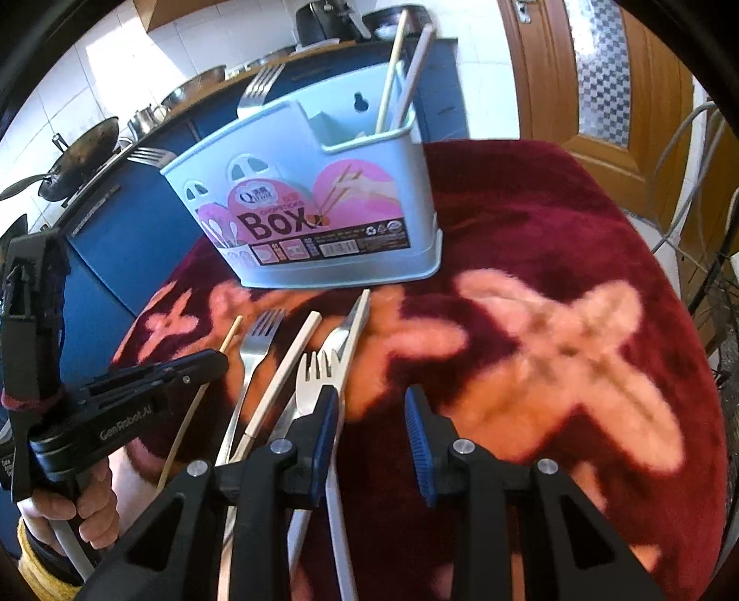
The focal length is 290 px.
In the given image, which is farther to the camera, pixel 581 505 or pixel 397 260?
pixel 397 260

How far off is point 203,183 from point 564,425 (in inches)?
10.17

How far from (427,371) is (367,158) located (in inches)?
4.60

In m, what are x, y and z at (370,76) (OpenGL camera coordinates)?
(0.001, 0.148, -0.144)

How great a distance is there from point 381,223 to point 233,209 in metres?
0.10

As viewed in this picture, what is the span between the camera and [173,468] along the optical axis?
134 millimetres

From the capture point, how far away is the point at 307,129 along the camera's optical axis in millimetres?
127

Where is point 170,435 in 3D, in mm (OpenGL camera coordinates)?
(-147, -95, -154)

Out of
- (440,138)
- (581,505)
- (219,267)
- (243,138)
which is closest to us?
(581,505)

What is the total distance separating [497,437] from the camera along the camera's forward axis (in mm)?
108

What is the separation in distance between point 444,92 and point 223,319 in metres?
1.36

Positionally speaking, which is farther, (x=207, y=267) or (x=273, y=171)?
(x=207, y=267)

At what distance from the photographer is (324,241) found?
188mm

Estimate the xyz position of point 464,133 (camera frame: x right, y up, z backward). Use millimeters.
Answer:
(498, 895, -1270)

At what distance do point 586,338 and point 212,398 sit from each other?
9.50 inches

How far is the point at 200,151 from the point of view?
143mm

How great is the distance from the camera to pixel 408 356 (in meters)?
0.15

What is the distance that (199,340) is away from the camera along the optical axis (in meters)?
0.22

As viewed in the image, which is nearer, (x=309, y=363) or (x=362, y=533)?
(x=362, y=533)

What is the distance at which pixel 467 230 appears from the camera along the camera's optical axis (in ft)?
0.73

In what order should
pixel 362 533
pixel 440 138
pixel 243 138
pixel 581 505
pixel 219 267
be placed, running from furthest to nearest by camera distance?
1. pixel 440 138
2. pixel 219 267
3. pixel 243 138
4. pixel 362 533
5. pixel 581 505

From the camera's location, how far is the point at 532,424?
106 mm

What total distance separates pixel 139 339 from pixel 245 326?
16.7cm
